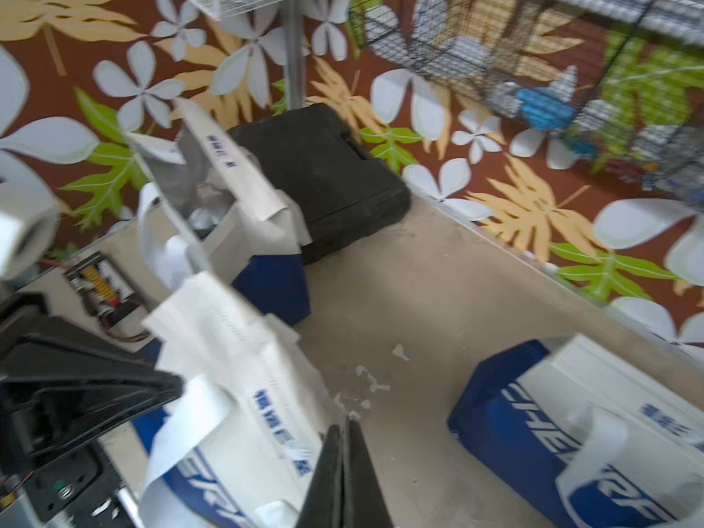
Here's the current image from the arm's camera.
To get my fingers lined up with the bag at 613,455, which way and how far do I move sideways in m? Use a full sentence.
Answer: The TCP must translate sideways to align with the bag at 613,455, by 0.231 m to the right.
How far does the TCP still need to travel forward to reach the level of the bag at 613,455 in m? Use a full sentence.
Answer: The approach-axis offset between the TCP and the bag at 613,455 is 0.103 m.
